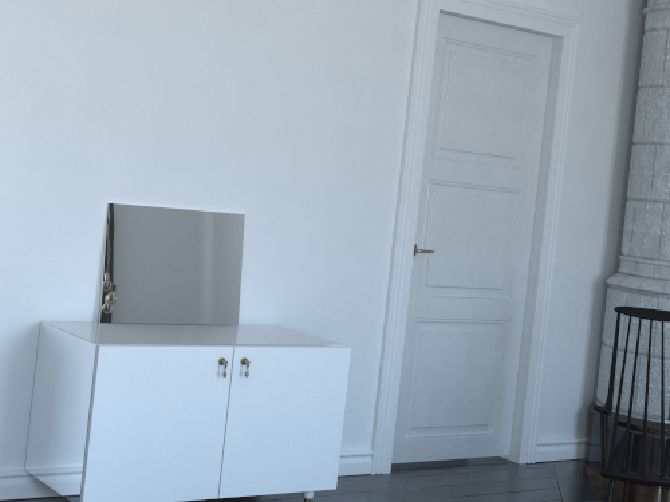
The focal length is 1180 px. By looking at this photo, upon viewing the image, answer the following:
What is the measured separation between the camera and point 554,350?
22.1 ft

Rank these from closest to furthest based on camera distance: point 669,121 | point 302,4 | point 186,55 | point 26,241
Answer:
point 26,241 → point 186,55 → point 302,4 → point 669,121

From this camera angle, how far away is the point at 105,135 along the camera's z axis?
16.1 ft

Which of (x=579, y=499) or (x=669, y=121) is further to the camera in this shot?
(x=669, y=121)

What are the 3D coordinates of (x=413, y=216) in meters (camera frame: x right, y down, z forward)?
(0.39, -0.18, 5.96)

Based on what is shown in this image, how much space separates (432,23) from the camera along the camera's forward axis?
19.4 ft

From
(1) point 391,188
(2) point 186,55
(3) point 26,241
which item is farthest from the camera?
(1) point 391,188

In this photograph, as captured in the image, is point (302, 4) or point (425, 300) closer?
point (302, 4)

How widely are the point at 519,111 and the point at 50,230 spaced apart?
9.21 ft

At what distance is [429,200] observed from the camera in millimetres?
6139

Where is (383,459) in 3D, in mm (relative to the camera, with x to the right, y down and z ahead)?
(240, 1039, 6027)

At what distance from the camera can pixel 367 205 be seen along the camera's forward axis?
582cm

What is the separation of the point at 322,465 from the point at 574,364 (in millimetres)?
2272

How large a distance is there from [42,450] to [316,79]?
2.10 m

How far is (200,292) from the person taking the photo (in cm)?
524

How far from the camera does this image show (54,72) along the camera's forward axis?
4734 millimetres

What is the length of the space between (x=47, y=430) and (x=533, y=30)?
11.0 ft

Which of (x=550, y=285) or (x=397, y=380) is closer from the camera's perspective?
(x=397, y=380)

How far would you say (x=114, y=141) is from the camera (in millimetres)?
4938

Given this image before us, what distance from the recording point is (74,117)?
481 centimetres

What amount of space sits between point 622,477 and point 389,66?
7.27ft

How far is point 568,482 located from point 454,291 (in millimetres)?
1146

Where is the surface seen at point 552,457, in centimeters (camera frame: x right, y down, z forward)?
(121, 114, 680)
